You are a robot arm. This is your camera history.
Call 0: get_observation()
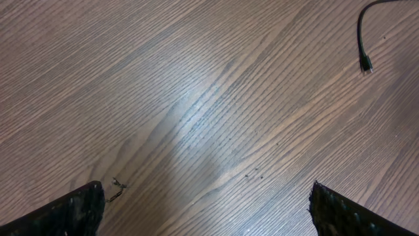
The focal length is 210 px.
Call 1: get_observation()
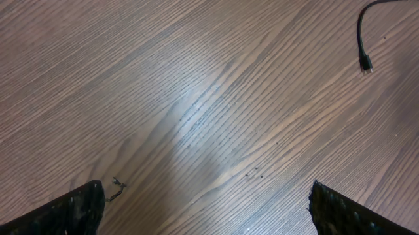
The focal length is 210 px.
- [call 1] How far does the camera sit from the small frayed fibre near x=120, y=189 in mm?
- 278mm
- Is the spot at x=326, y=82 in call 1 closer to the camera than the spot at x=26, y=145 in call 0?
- no
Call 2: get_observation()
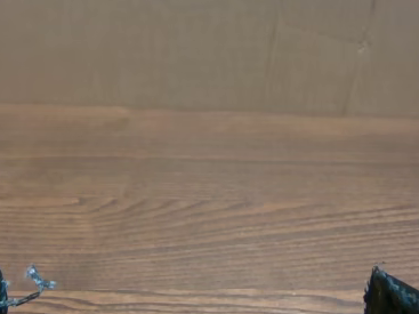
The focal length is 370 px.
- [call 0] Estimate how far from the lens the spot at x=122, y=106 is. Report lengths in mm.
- 288mm
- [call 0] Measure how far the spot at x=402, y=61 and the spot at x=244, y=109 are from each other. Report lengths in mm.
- 297mm
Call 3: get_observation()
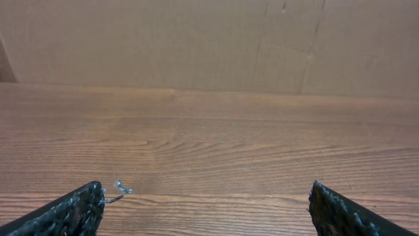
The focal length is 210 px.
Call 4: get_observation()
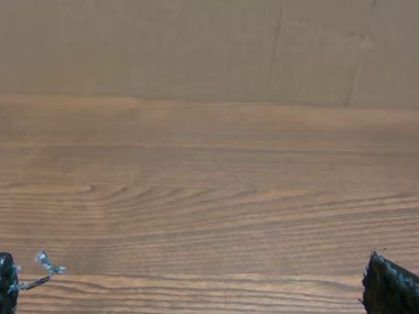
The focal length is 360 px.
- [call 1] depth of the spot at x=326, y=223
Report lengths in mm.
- 83mm
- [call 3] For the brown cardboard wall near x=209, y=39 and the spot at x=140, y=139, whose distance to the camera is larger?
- the brown cardboard wall near x=209, y=39
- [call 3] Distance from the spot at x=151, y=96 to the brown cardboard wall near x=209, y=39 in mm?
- 215mm
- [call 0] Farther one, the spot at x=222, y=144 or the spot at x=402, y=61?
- the spot at x=402, y=61
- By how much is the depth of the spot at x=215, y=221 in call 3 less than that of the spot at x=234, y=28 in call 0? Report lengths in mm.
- 56mm
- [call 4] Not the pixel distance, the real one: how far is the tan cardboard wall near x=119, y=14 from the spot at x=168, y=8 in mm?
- 78mm
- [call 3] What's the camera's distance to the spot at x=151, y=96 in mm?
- 564mm
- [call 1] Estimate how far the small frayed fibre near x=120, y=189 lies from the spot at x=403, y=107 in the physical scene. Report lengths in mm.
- 464mm
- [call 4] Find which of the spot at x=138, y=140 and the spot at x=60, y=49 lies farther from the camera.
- the spot at x=60, y=49
